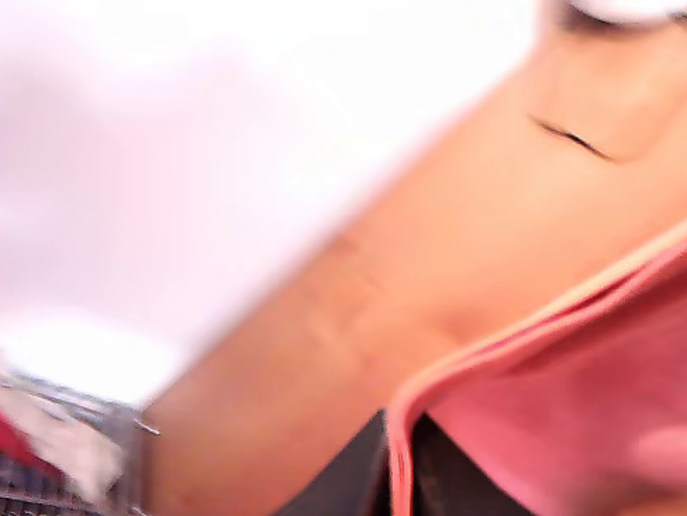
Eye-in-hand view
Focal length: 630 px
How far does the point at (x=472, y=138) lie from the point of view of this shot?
The z-distance from the camera to the point at (x=472, y=138) is 47.3 centimetres.
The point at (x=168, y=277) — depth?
The range from the camera to the point at (x=168, y=277) is 51.7 centimetres.
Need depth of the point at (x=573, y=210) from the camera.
Looking through the camera, the point at (x=573, y=210) is about 38.6 centimetres away.
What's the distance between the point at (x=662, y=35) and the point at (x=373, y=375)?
The estimated distance from the point at (x=373, y=375) to the point at (x=662, y=35) is 28.7 centimetres.
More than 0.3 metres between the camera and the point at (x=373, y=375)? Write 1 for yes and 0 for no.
1
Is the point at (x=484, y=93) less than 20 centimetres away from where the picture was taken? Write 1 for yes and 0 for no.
0
